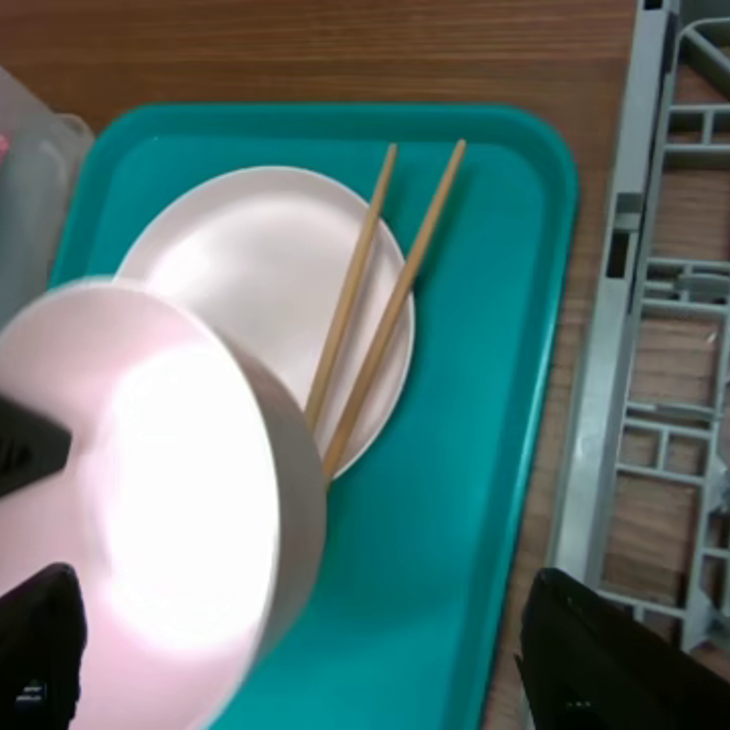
* **tip-to-teal tray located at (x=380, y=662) offset:** Right 3.6 cm, down 18.5 cm and forward 15.1 cm.
* **measured depth of the plate located at (x=246, y=250):** 37.3 cm.
* **sideways move to the plate located at (x=246, y=250):** Left 3.3 cm.
